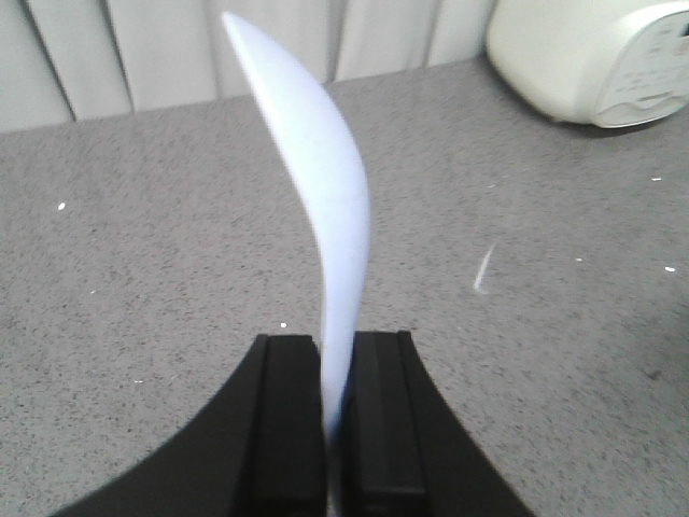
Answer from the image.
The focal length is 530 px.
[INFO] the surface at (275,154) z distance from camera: 567 millimetres
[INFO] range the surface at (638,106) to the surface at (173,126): 498 millimetres
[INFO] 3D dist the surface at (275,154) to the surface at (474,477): 515 millimetres
